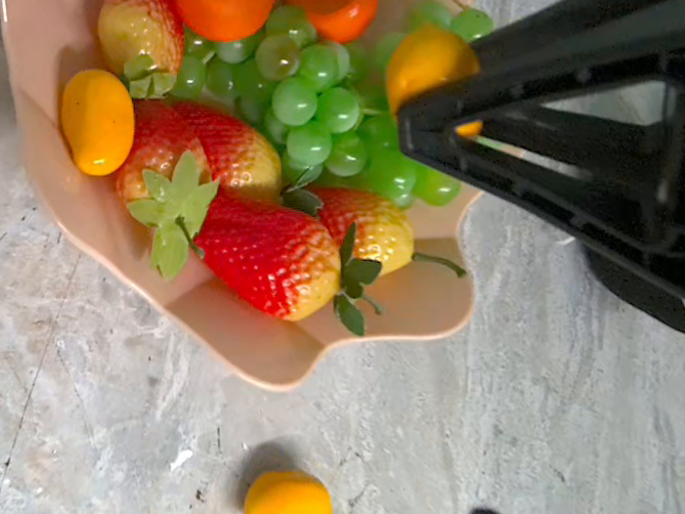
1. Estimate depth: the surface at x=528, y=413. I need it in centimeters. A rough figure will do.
42
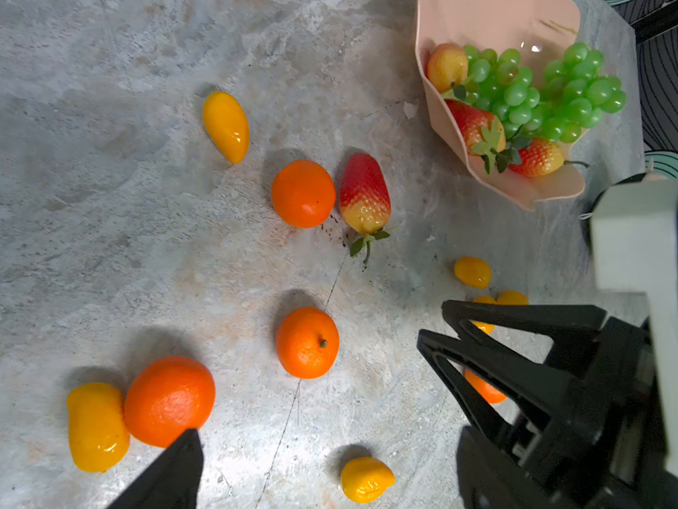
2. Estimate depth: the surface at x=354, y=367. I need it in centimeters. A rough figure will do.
25
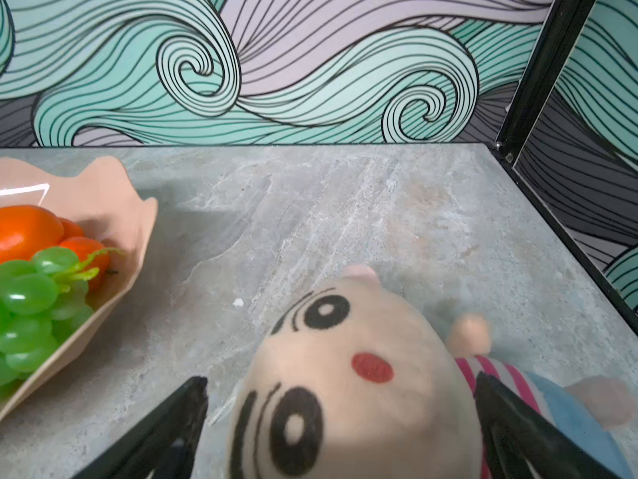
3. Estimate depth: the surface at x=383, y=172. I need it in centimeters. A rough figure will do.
36
